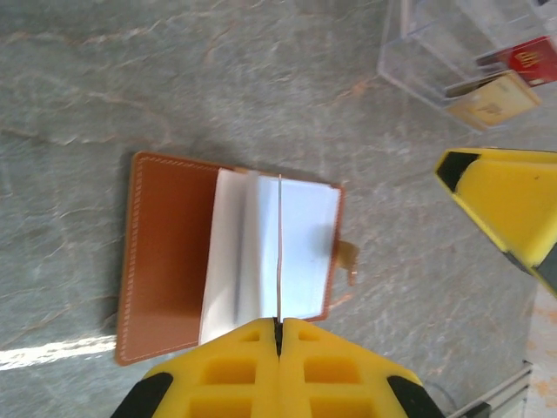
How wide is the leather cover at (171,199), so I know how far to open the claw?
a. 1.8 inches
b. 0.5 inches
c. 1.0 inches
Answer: a
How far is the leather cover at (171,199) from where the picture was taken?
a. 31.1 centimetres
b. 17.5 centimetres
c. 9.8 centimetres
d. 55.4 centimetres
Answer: b
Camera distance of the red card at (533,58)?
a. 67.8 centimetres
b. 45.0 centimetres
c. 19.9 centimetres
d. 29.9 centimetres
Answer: d
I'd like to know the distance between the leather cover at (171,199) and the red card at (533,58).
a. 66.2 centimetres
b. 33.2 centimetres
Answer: b
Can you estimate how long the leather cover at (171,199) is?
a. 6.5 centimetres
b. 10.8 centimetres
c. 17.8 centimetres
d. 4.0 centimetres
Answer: b
